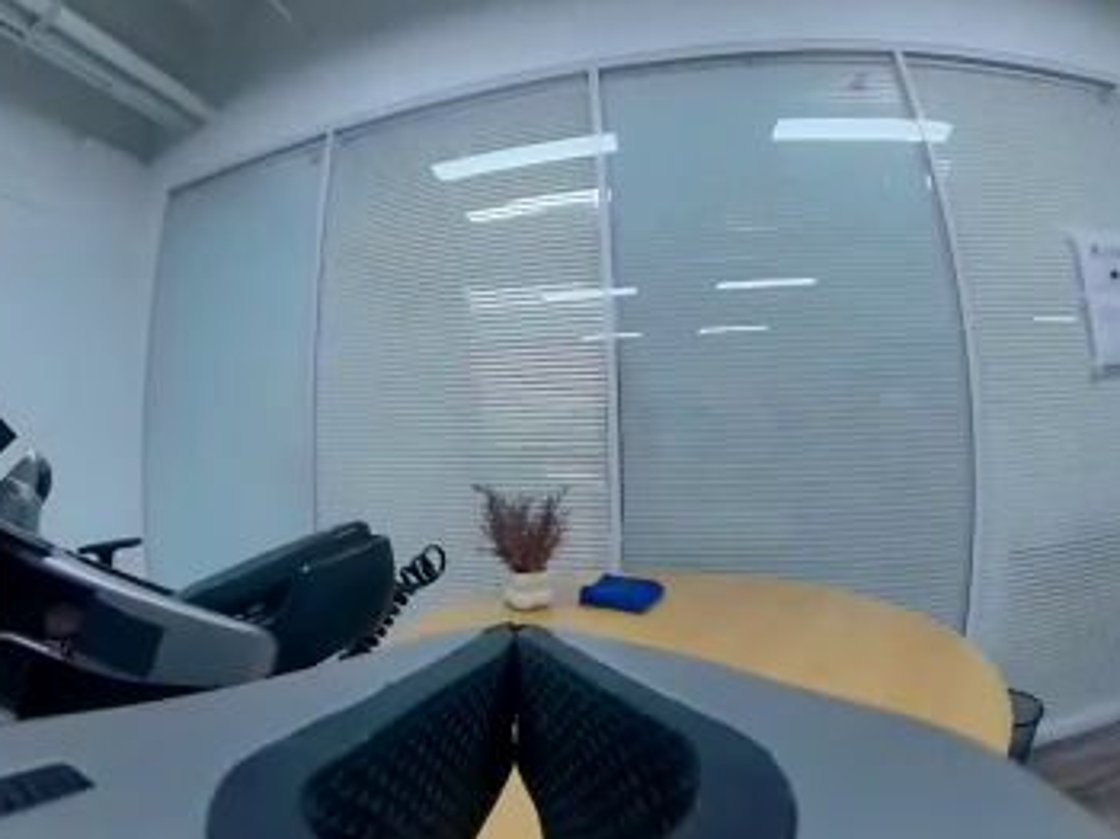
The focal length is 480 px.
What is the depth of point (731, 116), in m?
1.329
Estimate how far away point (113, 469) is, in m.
1.834
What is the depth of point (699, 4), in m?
1.381
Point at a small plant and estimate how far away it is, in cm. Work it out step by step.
Pixel: (526, 529)
Endpoints: (484, 528), (564, 528)
Apparent span = 564 − 484 = 80 px
Actual span ≈ 16.2 cm
Depth = focal length × actual span ÷ apparent span = 480 × 16.2 ÷ 80 = 97.2 cm
